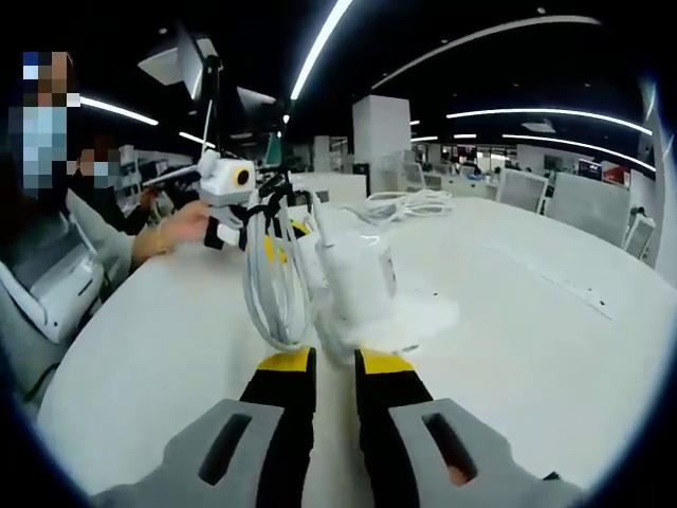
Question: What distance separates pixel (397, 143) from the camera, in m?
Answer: 4.08

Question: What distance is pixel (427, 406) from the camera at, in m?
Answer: 0.06

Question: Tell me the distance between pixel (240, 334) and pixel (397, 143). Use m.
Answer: 4.76

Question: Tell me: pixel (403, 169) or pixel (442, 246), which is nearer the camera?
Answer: pixel (442, 246)

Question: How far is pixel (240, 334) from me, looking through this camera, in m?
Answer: 0.15

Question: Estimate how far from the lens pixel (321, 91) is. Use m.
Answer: 3.86

